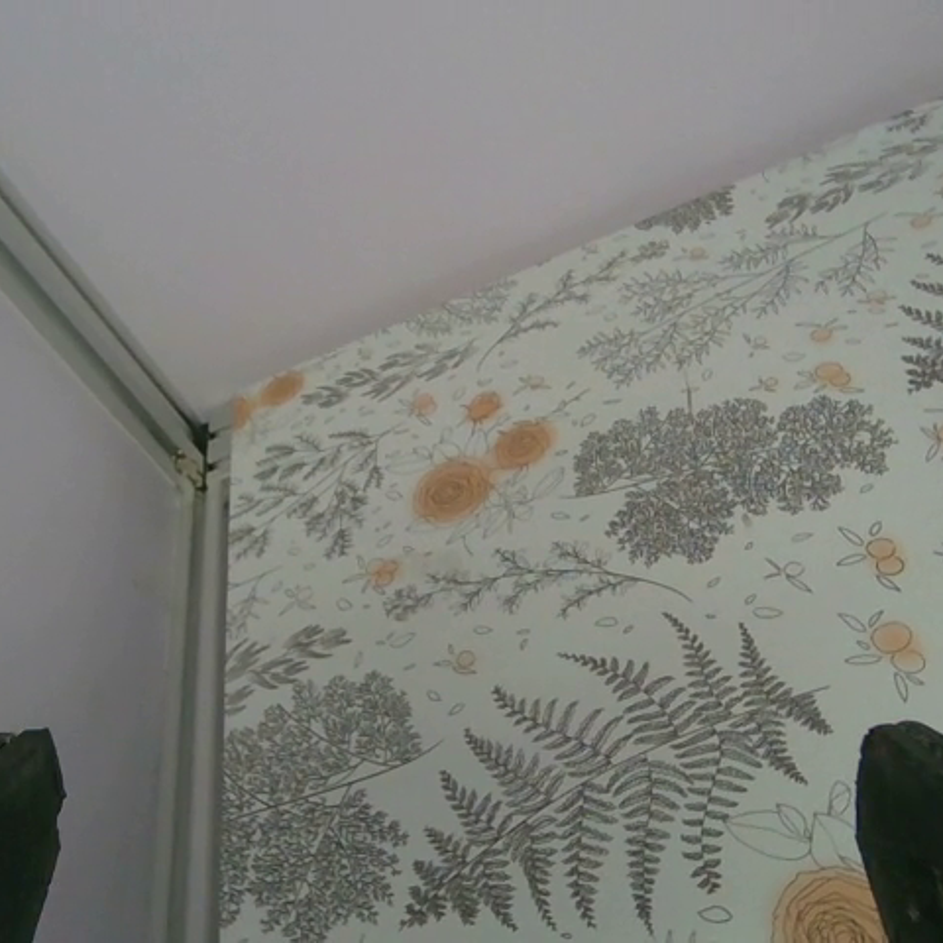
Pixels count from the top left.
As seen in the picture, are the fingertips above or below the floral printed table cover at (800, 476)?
below
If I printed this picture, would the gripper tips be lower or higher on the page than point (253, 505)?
lower
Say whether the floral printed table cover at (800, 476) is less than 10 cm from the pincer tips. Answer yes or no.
no
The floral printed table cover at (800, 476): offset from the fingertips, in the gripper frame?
right: 14.2 cm, down: 7.6 cm, forward: 24.0 cm
